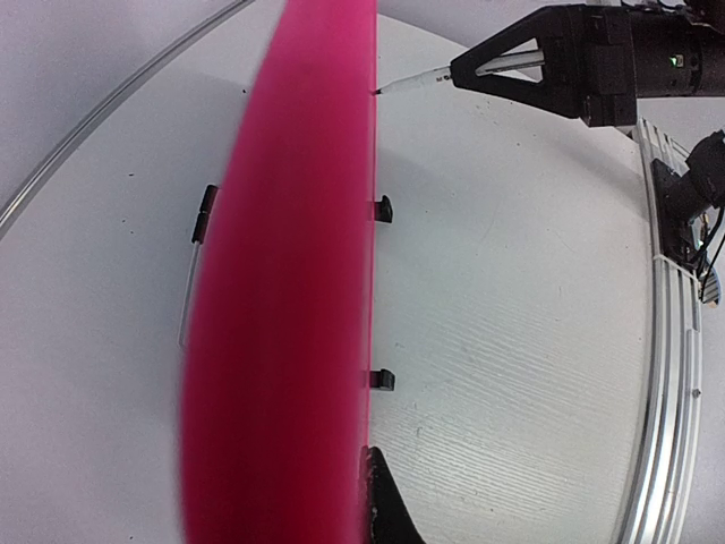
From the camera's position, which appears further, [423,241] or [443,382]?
[423,241]

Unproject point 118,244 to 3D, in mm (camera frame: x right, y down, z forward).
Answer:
(-223, -20, 321)

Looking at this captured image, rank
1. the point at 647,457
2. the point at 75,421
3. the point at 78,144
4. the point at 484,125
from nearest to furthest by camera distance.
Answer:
the point at 75,421 < the point at 647,457 < the point at 78,144 < the point at 484,125

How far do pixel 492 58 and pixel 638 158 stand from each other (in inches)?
19.77

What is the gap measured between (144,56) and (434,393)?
22.59 inches

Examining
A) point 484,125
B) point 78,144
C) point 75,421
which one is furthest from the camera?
point 484,125

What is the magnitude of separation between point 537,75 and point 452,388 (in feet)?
1.797

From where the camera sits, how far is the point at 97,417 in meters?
0.252

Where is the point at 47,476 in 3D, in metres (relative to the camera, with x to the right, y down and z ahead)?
(-0.257, 0.177, 0.218)

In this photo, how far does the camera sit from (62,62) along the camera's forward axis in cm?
32.7

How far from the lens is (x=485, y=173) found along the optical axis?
41.9 centimetres

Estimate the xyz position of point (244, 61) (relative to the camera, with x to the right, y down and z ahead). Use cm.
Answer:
(-14.7, -27.5, 46.0)

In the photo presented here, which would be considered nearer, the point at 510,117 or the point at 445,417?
the point at 445,417

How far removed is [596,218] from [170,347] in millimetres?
495

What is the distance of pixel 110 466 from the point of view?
0.776 feet

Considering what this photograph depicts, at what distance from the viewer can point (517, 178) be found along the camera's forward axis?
1.398 feet

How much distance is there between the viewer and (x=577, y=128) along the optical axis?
502 mm

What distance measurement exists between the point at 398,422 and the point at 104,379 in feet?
0.806

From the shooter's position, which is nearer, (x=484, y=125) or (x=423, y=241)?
(x=423, y=241)

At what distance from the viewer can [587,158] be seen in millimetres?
472

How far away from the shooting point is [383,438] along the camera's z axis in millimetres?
281

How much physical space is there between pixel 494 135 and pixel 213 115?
0.348 metres

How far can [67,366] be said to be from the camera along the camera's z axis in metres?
0.264
